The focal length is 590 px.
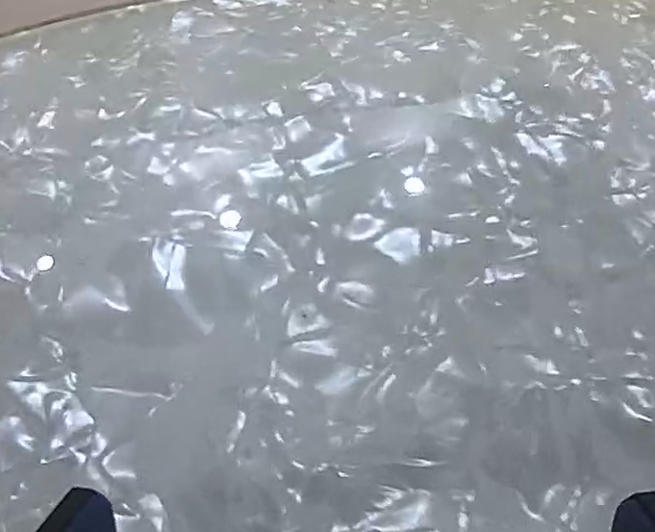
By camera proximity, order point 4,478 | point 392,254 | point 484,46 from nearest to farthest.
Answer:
point 4,478 → point 392,254 → point 484,46

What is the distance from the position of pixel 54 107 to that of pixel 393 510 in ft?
0.58

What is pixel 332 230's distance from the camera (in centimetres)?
17.7

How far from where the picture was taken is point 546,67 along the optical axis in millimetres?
229

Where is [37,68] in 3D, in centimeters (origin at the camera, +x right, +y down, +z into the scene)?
(-11.6, -8.1, 20.7)

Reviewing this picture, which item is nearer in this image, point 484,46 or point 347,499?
point 347,499

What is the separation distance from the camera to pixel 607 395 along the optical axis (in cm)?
15.5

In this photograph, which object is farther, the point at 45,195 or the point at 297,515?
the point at 45,195

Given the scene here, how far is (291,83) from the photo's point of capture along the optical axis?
0.682 ft

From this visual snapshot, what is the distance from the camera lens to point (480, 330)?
16.3 cm

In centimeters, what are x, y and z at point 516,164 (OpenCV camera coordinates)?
(6.5, -3.6, 19.7)

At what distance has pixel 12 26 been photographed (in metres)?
0.86

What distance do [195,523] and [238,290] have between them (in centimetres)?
6.5

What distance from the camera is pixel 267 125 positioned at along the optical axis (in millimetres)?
196

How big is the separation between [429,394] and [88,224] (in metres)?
0.11

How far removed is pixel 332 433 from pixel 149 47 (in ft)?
0.54

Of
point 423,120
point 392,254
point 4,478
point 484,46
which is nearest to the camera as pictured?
point 4,478

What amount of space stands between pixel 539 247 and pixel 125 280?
12.7cm

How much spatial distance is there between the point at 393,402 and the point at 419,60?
0.14m

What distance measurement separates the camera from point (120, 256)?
167 millimetres

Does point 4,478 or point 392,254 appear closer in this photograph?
point 4,478

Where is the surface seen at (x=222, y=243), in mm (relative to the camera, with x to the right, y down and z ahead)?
(-31, -7, 171)

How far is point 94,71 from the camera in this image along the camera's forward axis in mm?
206
